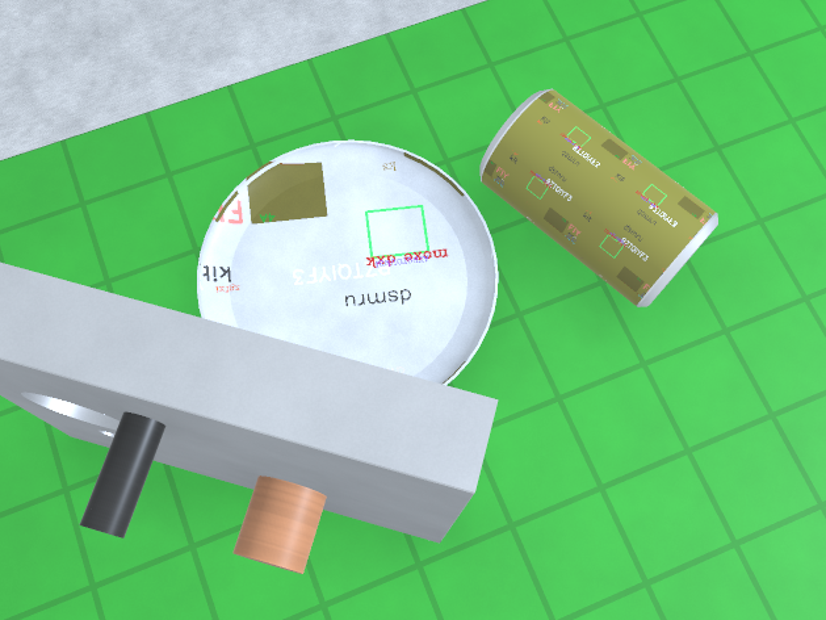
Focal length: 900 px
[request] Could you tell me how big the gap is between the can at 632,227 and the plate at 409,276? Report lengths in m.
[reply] 0.011
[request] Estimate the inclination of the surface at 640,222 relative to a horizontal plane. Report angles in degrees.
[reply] 21
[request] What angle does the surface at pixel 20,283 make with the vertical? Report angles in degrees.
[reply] 90
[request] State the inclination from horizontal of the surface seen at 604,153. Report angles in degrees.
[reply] 13
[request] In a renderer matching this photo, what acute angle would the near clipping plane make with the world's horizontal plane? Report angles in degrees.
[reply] 19
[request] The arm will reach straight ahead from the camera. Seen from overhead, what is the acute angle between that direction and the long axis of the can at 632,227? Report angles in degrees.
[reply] 53
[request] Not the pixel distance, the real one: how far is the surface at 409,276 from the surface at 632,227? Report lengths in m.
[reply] 0.129
